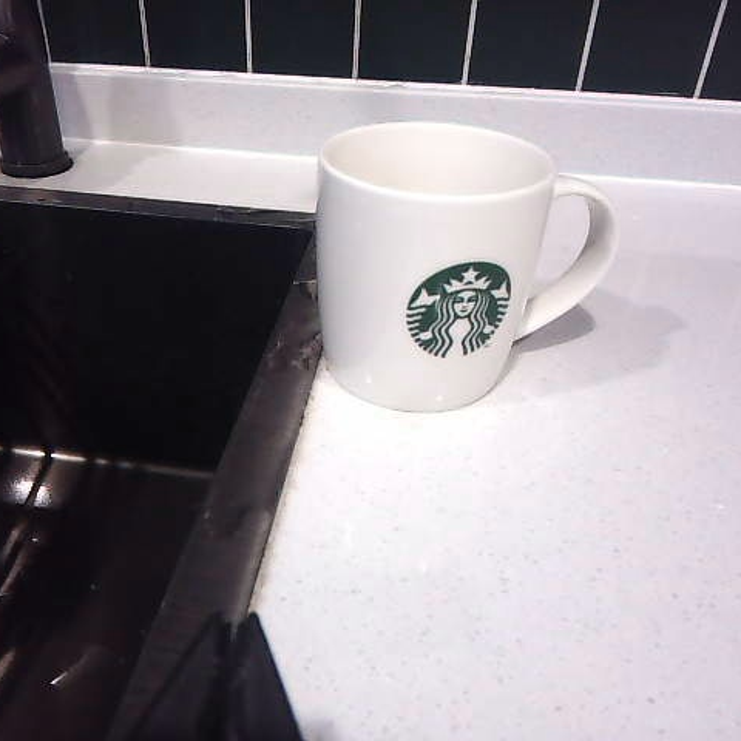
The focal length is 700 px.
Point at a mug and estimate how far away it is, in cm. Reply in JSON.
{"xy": [431, 209], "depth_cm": 22.6}
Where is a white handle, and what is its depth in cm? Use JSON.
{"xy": [558, 297], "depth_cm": 30.4}
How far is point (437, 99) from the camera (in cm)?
49.3
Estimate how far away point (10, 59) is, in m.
0.440
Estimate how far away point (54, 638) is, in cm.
41.4
